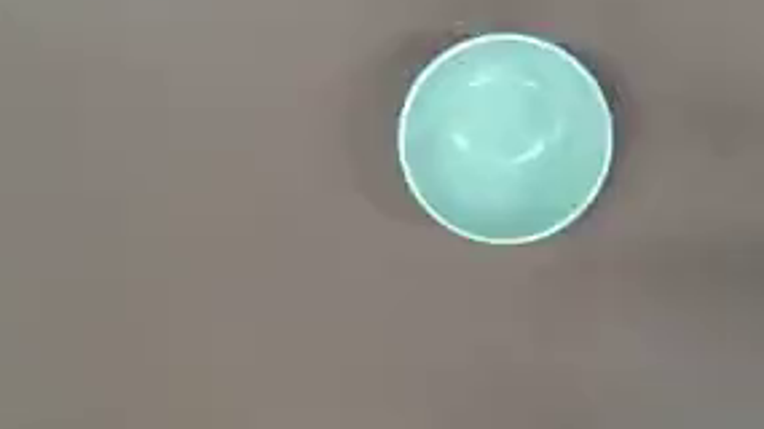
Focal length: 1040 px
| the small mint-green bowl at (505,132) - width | 4.9 inches |
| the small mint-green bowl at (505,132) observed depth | 24.7 inches |
